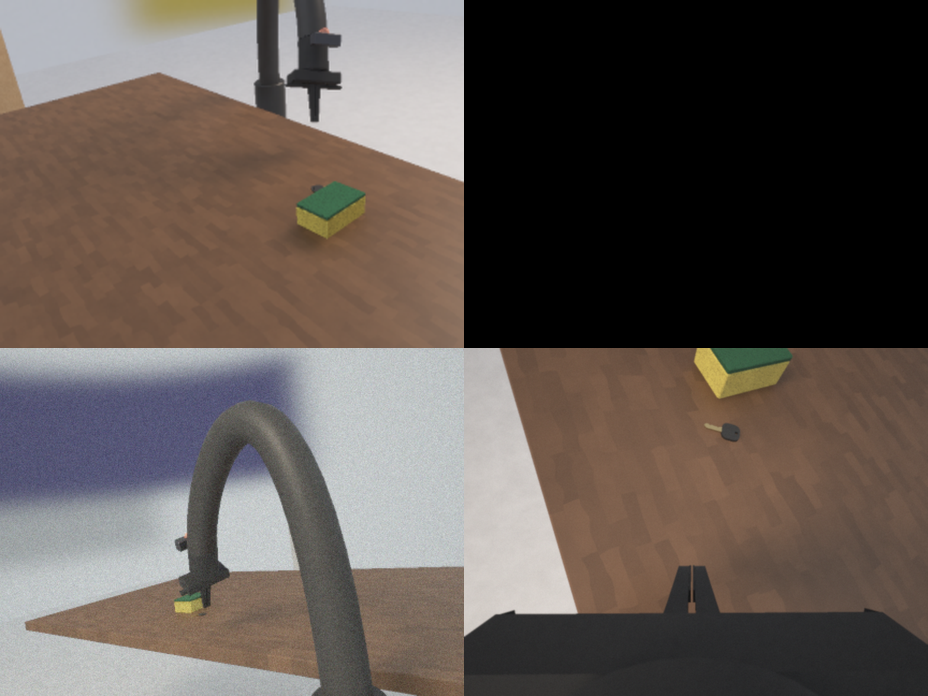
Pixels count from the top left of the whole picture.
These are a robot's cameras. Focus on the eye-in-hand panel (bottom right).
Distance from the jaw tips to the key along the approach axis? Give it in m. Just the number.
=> 0.138
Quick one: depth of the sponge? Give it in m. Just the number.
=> 0.246
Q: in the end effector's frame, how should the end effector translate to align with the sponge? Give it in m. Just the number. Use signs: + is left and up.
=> [-0.053, 0.166]
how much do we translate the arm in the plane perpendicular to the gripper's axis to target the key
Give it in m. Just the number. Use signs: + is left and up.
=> [-0.038, 0.103]
